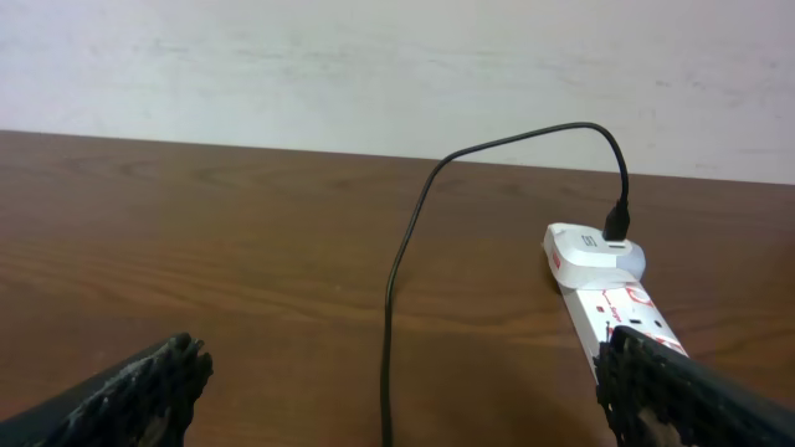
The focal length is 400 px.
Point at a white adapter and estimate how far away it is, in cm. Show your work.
Position in the image: (598, 267)
Edges: (568, 310), (638, 281)
Apparent size = √((638 - 568)² + (310 - 281)²) = 76 px
Real size ≈ 6.0 cm
Depth = focal length × real size / apparent size = 400 × 6.0 / 76 = 31.6 cm
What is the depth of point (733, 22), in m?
0.49
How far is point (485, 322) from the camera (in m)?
0.32
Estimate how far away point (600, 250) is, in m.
0.32
